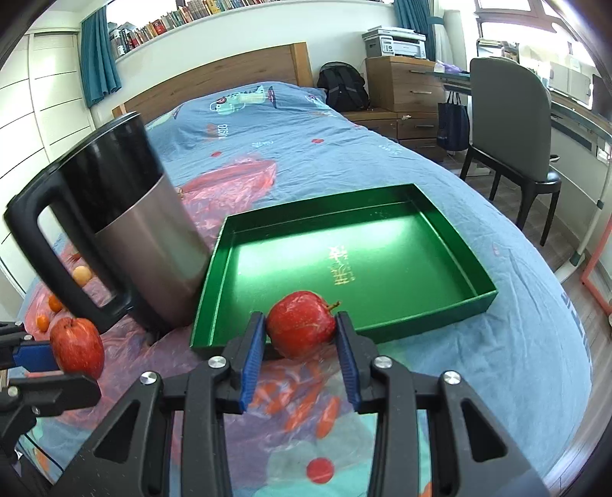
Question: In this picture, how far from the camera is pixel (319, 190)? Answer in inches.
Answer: About 15.9 inches.

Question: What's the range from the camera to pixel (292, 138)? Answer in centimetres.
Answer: About 71.6 centimetres.

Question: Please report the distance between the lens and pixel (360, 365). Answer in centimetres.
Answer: About 7.6 centimetres.

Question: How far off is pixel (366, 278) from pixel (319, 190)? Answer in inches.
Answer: About 8.3 inches.

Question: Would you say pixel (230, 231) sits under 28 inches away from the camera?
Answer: Yes.

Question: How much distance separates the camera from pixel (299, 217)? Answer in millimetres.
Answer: About 352 millimetres.

